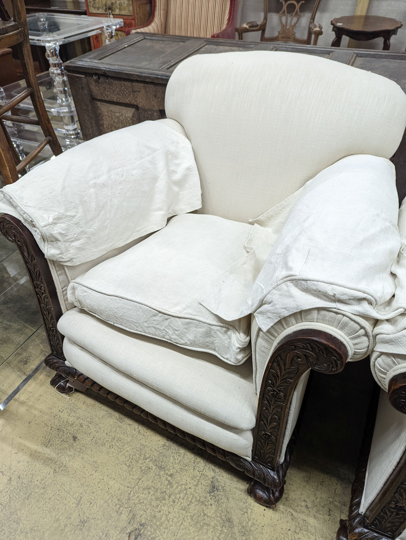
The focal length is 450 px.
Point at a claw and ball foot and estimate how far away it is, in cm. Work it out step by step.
Position in the image: (265, 494)
Edges: (247, 487), (280, 499)
Span in the image = sqrt((280 - 247)^2 + (499 - 487)^2) = 35 px
True span: about 8.2 cm
Depth = focal length * true span / span in the image = 450 * 8.2 / 35 = 105.4 cm
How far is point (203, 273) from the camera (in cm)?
104.7
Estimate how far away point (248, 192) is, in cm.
128.9
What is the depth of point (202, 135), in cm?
129.6
